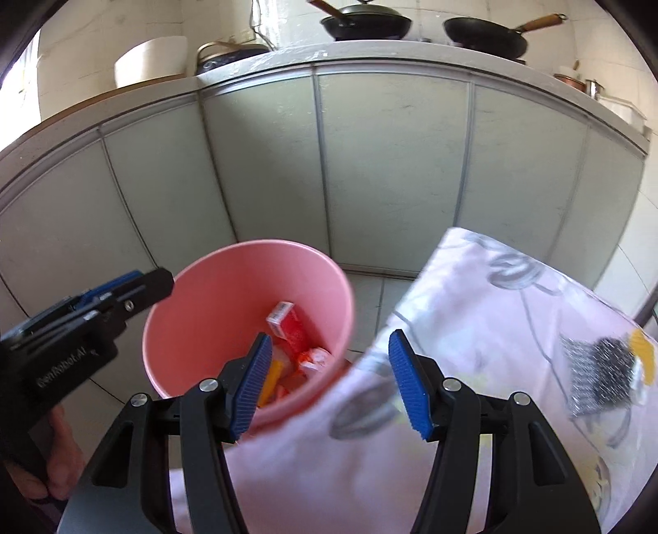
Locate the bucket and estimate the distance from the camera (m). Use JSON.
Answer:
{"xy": [247, 251], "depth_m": 0.317}

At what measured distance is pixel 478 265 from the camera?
0.841 ft

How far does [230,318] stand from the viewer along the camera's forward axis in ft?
1.146

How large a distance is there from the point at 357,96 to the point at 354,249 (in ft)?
1.637

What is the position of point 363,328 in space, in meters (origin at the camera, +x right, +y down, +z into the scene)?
(0.104, 0.179, 0.786)

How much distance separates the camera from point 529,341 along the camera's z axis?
0.184 metres

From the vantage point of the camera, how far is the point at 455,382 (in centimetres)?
7.5

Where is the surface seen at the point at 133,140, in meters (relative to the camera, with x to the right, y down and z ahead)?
(-0.483, -0.324, 0.419)

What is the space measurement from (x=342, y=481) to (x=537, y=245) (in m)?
0.882

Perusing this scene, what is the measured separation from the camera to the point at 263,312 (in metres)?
0.373

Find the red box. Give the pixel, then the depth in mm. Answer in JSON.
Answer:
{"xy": [288, 325], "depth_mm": 351}

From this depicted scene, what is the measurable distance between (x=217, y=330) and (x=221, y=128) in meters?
0.652

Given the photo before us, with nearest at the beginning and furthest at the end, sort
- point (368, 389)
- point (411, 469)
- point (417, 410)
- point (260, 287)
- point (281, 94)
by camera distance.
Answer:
point (417, 410) < point (411, 469) < point (368, 389) < point (260, 287) < point (281, 94)

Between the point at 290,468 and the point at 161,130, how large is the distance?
0.763 m

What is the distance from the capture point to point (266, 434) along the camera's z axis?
153 millimetres

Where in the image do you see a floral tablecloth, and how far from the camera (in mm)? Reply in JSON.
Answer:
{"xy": [494, 329], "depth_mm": 201}

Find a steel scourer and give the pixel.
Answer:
[601, 370]

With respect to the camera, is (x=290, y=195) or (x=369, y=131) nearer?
(x=369, y=131)

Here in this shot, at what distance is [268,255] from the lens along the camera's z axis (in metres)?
0.321

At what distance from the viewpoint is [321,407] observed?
161 millimetres

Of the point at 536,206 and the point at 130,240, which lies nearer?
the point at 130,240
